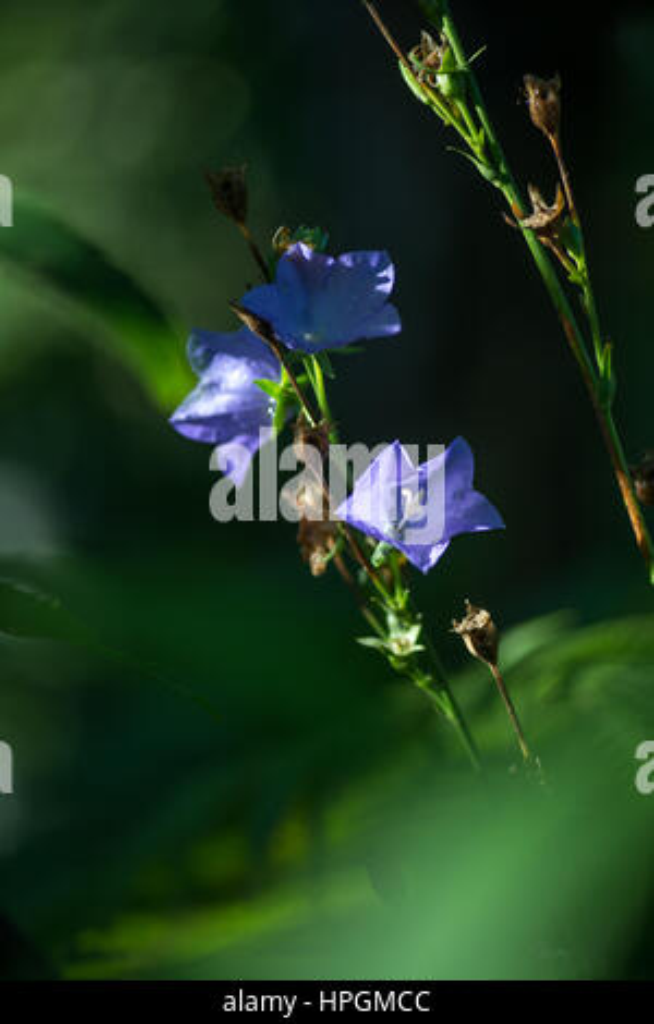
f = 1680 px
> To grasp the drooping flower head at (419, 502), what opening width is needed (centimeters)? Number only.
3.2
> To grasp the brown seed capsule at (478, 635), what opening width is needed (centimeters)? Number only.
0.7
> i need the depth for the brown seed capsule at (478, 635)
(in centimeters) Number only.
34.0
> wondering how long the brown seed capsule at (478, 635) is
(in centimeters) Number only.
1.4
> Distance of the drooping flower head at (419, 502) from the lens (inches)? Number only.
13.9
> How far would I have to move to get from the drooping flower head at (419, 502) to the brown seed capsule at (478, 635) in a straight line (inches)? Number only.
1.3
